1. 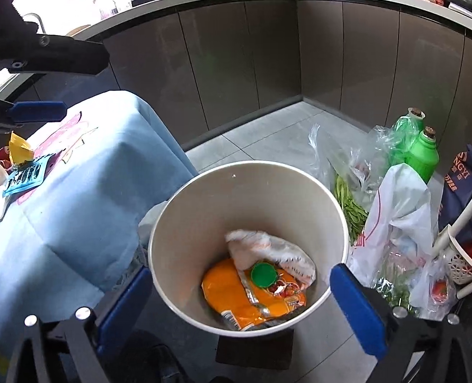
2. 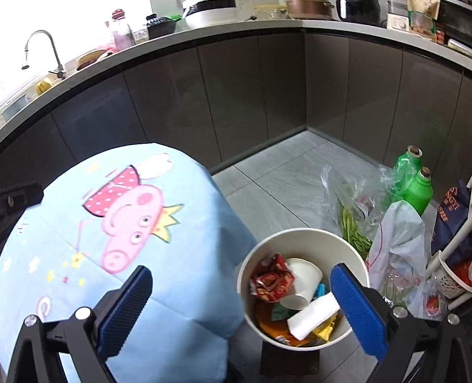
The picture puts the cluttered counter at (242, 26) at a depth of 84.2 centimeters.
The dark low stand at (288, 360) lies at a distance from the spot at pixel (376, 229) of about 57.2 centimeters.
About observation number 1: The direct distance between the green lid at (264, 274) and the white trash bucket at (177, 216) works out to 15.2 centimeters.
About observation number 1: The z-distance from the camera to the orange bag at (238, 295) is 27.8 centimeters.
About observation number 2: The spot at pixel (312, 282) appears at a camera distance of 34.0 centimeters.
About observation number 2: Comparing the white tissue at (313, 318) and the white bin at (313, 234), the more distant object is the white bin.
